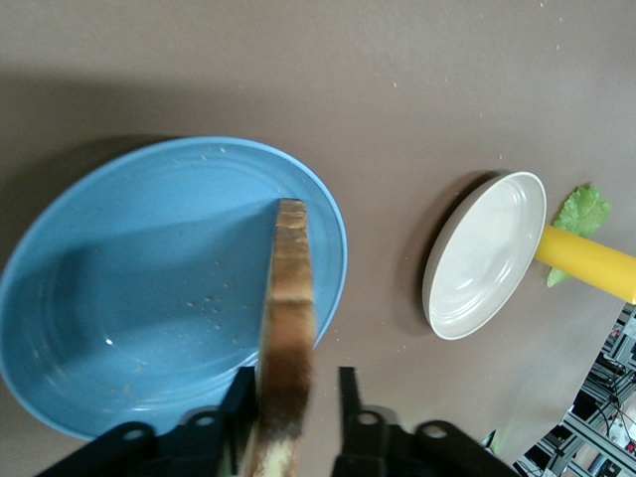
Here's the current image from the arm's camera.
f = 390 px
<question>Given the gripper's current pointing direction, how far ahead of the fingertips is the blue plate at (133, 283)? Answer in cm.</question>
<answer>Roughly 5.4 centimeters ahead of the tips.</answer>
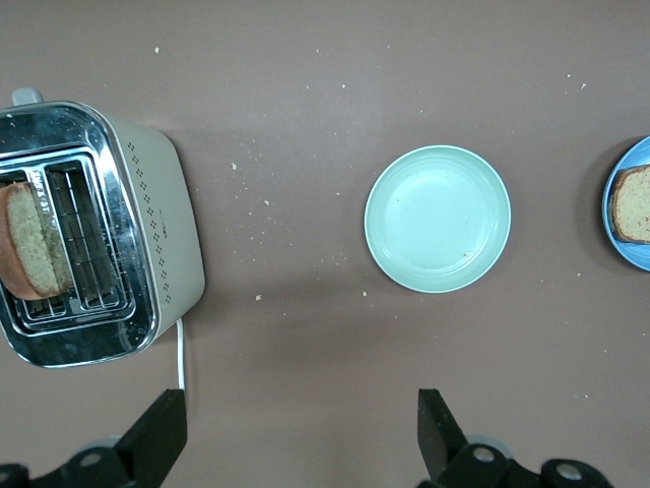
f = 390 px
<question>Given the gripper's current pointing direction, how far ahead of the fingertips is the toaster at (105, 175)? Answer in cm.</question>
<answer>Roughly 20.2 centimeters ahead of the tips.</answer>
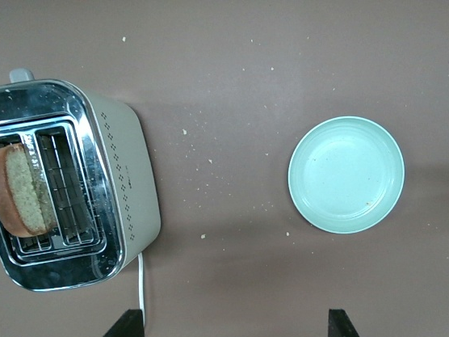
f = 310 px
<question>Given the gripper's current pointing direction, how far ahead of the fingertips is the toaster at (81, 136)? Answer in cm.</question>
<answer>Roughly 20.2 centimeters ahead of the tips.</answer>
